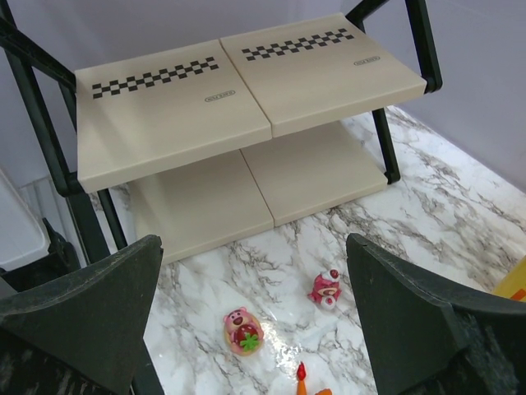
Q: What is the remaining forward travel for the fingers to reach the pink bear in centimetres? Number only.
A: 5.9
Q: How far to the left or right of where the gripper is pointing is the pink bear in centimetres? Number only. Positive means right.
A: -2.3
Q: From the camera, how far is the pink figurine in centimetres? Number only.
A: 45.7
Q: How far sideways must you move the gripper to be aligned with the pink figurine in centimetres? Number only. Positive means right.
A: +9.4
